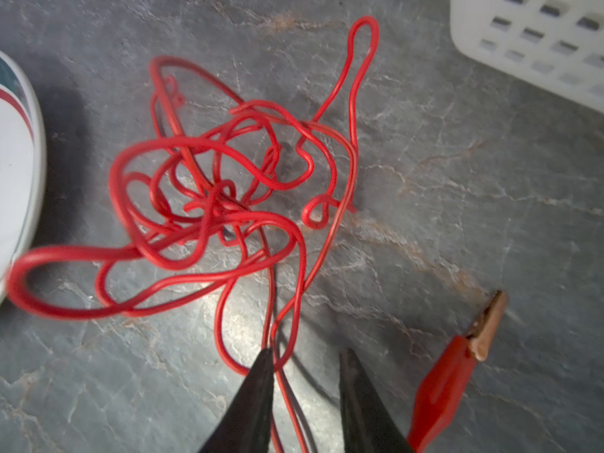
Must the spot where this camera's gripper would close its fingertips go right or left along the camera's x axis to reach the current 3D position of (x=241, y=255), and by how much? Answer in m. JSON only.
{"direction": "left", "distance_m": 0.033}

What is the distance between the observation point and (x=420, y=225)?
0.393ft

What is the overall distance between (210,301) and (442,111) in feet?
0.49

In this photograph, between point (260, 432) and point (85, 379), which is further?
point (85, 379)

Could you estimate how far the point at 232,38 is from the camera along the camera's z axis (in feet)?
0.50

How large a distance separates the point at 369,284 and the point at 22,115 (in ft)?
0.81

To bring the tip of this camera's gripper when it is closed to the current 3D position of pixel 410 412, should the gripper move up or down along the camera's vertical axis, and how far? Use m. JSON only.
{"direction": "down", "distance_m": 0.030}

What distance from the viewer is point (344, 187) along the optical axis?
0.13 metres

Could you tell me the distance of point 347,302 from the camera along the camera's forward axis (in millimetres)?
125

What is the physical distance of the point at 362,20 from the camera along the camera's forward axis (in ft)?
0.44

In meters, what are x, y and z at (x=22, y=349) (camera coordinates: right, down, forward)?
(-0.179, 0.074, 0.169)

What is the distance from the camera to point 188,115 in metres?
0.15

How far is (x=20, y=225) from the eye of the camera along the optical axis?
169 mm

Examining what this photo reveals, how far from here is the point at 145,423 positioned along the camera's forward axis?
14.4 cm

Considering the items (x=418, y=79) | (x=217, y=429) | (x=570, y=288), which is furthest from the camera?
(x=418, y=79)

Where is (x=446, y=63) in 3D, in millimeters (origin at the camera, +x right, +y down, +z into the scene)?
(72, -76, 123)

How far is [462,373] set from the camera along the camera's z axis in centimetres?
9.4

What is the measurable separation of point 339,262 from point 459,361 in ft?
0.19

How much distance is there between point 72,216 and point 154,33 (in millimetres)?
126

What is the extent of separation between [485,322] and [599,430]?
59 mm

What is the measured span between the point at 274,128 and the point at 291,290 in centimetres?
8.3

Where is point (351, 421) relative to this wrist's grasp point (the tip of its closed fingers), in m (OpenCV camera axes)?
(0.012, -0.002, -0.032)

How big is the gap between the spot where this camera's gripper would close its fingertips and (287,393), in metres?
0.04

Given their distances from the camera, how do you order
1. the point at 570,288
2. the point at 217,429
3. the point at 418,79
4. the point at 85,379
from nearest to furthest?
the point at 217,429 → the point at 570,288 → the point at 418,79 → the point at 85,379

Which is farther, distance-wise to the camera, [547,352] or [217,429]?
[547,352]

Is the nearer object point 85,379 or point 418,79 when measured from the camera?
point 418,79

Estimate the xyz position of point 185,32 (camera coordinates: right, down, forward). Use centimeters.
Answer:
(-7.6, -11.8, 16.2)
